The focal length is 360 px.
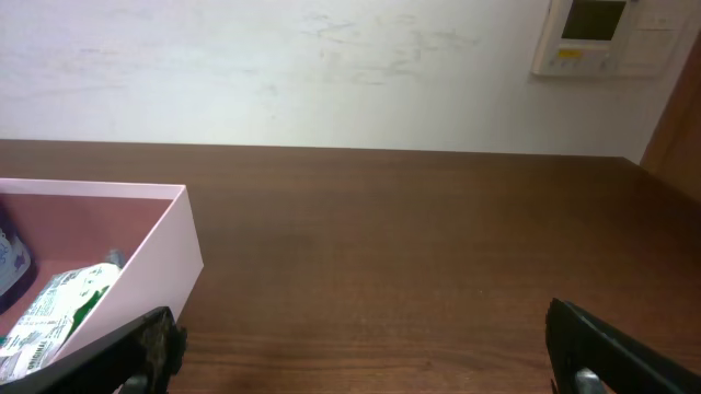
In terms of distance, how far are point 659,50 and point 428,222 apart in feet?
1.619

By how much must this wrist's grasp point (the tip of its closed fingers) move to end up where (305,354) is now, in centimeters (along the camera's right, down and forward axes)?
(-3.3, 8.8, 18.0)

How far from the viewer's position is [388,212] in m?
0.456

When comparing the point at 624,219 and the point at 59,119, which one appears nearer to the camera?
the point at 624,219

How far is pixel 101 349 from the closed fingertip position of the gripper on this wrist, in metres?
0.055

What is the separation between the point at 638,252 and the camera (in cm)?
40.8

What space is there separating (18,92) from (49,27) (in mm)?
128

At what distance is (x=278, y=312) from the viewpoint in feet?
1.014

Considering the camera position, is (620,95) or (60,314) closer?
(60,314)

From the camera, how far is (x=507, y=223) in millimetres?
446

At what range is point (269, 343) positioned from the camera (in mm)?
281

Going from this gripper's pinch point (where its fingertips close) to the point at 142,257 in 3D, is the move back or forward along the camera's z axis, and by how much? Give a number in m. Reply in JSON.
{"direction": "forward", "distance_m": 0.141}

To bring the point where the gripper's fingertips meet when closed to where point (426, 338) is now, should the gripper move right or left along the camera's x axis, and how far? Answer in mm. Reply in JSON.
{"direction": "right", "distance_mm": 65}

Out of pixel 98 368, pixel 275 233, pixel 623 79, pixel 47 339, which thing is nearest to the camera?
pixel 98 368

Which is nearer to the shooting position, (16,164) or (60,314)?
(60,314)

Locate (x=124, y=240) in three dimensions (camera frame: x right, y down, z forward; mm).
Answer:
(-206, 41, 326)

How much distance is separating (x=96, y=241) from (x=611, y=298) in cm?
49.5

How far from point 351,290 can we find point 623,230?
366 millimetres

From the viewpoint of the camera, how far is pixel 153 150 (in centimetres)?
58.5

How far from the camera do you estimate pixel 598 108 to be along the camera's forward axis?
2.001ft

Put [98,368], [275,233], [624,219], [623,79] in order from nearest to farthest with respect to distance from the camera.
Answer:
[98,368] → [275,233] → [624,219] → [623,79]

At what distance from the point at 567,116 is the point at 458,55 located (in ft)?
0.767

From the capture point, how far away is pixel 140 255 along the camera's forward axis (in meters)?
0.233

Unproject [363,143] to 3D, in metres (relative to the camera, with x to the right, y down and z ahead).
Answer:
(0.028, -0.092, 0.629)

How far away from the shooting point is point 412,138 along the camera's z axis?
0.626 m

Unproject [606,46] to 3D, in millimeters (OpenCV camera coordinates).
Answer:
(400, -231, 544)

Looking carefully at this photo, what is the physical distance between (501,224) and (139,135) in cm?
58.8
